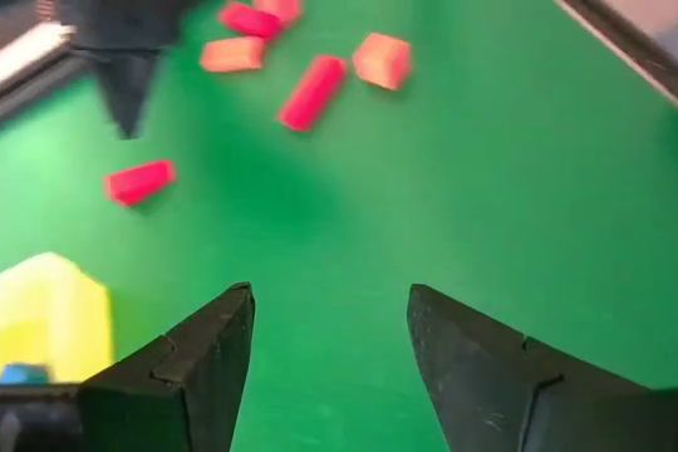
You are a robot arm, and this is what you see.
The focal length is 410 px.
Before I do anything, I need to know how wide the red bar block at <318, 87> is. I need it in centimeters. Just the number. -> 3.2
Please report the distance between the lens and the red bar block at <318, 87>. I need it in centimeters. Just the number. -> 37.9
